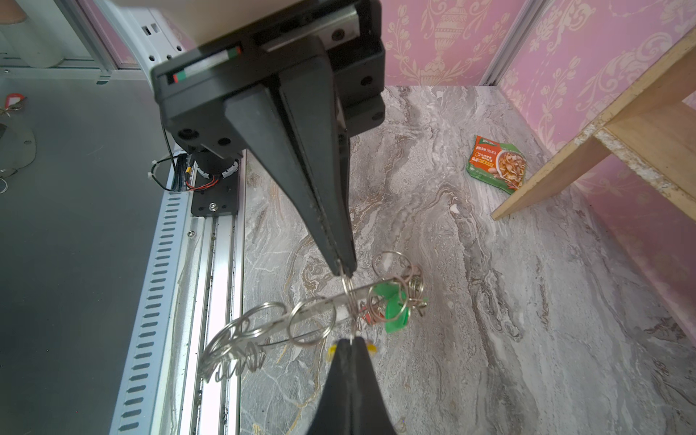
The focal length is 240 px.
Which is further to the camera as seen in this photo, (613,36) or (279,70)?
(613,36)

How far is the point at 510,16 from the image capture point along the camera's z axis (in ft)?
2.14

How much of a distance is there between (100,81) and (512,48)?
1.03 metres

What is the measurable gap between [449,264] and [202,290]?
0.39 meters

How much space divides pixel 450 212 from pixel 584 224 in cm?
29.1

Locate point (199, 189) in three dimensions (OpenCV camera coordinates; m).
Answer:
(-0.258, -0.036, 0.418)

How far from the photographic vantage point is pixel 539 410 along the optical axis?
326 mm

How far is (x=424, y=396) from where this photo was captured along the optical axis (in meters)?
0.32

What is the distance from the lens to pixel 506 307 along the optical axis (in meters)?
0.39

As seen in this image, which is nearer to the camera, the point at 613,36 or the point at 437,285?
the point at 437,285

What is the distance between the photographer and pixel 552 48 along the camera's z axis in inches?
24.02

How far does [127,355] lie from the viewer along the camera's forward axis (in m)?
0.30

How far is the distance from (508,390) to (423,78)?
73.7cm

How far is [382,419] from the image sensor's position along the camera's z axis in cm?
6.0

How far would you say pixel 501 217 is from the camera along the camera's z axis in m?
0.48

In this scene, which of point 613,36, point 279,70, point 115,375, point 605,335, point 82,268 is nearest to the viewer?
point 279,70

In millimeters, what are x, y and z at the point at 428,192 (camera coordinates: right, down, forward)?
(158, -37, 493)

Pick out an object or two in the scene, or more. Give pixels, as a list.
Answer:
- green-tagged key (395,313)
